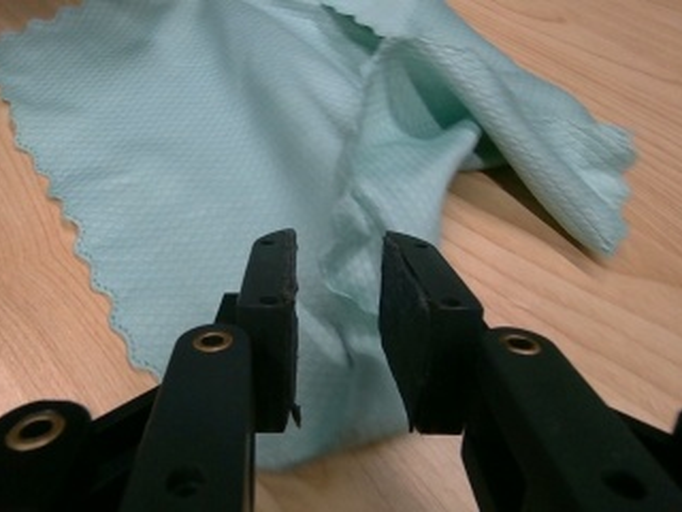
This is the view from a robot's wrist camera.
How far from the camera would you say the spot at column 201, row 199 is in inches? Just the number.
6.0

What's the camera's distance to the cloth located at column 203, row 139 in inches? Just the number.
6.6

From the spot at column 433, row 54, how far is the cloth located at column 203, row 139 in inches? Just the number.
3.3

What's the distance between the spot at column 331, row 173 and the spot at column 363, row 242 in inches? Just the number.
1.6

